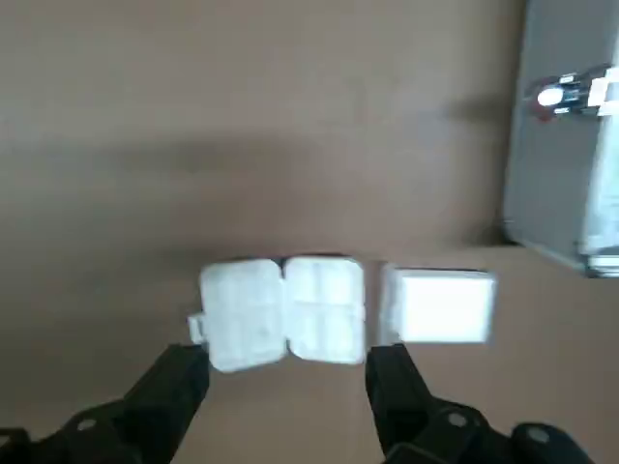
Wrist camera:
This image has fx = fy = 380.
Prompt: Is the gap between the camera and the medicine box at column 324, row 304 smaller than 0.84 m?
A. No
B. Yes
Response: B

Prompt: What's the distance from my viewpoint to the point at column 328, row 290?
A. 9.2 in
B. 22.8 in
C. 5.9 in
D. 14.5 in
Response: D

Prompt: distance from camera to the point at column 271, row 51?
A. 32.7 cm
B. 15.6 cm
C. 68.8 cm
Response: A

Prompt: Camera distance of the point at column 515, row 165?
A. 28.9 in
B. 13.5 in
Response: B

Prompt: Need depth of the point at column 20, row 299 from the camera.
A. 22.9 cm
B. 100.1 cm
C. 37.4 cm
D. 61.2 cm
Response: C

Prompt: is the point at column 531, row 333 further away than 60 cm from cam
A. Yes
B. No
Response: B

